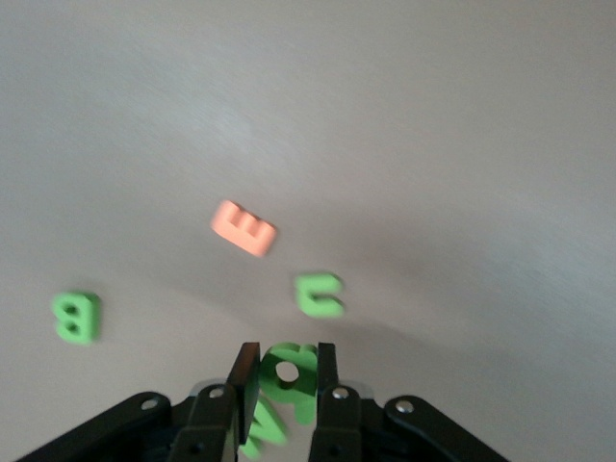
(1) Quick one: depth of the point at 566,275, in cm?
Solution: 21.2
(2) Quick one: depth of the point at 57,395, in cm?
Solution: 24.9
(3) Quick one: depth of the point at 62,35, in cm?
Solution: 21.7
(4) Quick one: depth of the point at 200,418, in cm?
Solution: 10.8
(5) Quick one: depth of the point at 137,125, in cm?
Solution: 22.0
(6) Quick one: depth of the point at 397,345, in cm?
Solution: 22.5
